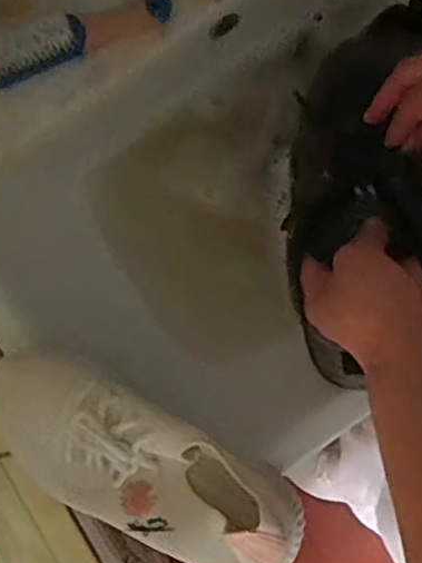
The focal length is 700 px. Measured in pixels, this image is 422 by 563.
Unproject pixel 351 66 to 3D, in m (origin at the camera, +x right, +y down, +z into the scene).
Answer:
(0.105, -0.162, 0.512)

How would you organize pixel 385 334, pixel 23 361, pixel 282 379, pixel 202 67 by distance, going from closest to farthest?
pixel 385 334 < pixel 23 361 < pixel 282 379 < pixel 202 67

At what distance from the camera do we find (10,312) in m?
0.624

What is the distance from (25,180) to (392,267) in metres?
0.401

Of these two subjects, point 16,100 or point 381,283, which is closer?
point 381,283

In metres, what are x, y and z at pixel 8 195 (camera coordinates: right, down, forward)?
(-0.191, -0.082, 0.670)

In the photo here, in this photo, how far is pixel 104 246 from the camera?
0.690 metres

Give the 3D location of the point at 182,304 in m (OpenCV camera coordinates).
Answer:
(-0.027, 0.021, 0.669)

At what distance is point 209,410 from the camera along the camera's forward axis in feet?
2.040

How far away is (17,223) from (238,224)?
0.210 metres

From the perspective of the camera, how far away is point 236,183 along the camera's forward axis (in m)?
0.683

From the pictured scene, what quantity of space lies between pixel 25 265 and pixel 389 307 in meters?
0.394

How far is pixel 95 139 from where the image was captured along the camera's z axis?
2.288ft

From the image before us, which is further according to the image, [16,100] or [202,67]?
[202,67]

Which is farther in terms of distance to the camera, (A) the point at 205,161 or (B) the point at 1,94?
(A) the point at 205,161

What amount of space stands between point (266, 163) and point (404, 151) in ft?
0.749

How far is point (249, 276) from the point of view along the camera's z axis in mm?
668

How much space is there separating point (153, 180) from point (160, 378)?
0.638 ft

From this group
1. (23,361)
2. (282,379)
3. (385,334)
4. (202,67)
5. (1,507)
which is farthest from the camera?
(1,507)

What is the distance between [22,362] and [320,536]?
992 mm

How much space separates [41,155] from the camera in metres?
0.689

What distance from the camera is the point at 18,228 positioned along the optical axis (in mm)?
671

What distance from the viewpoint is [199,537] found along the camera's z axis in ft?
1.628
